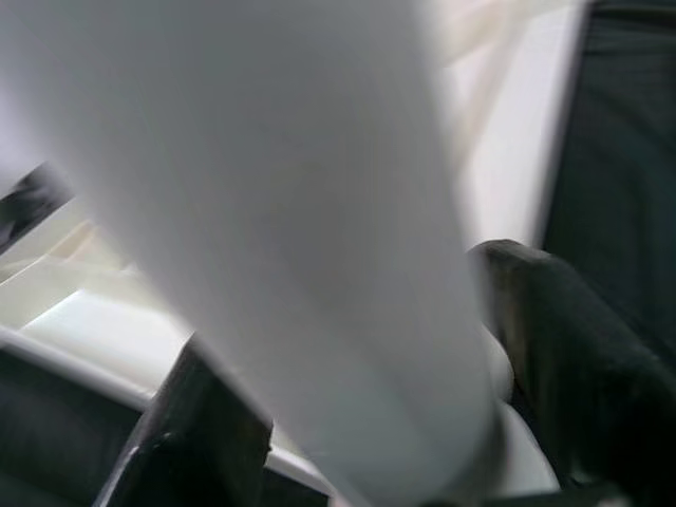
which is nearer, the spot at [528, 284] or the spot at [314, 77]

spot at [314, 77]

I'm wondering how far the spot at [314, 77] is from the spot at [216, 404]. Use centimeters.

4.9

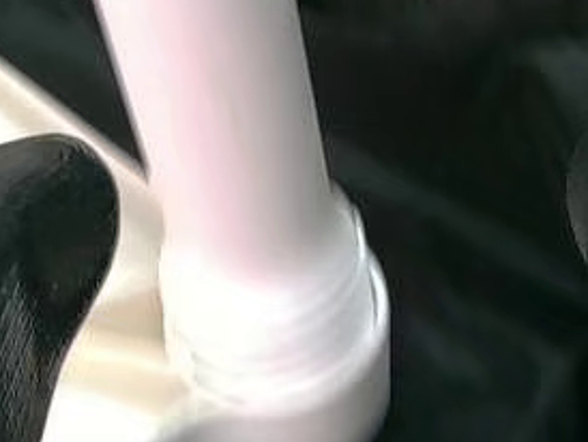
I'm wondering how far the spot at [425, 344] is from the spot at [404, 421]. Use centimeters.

2.4

